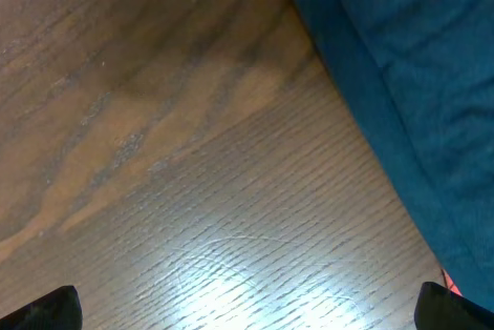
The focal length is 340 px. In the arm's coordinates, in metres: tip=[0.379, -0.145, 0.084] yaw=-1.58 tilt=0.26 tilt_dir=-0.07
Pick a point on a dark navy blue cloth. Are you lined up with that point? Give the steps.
Dark navy blue cloth: pixel (456, 71)
Spot straight below the gripper: (243, 223)
Error right in the picture ≈ 0.100 m
Error up in the picture ≈ 0.079 m
Picture right, in the arm's axes = (cos(yaw), sin(yaw)) = (cos(-1.58), sin(-1.58)) = (-0.009, -1.000)
Picture up, in the arm's axes = (-sin(yaw), cos(yaw)) = (1.000, -0.009)
Move = error right × picture right + error up × picture up = 0.100 × (-0.009, -1.000) + 0.079 × (1.000, -0.009) = (0.078, -0.101) m
Target = tip + move = (0.379, -0.145) + (0.078, -0.101) = (0.457, -0.246) m
Length of the move = √(0.078² + (-0.101)²) = 0.128 m
Lined up (within 0.02 m)? 0.128 ≥ 0.02, so no
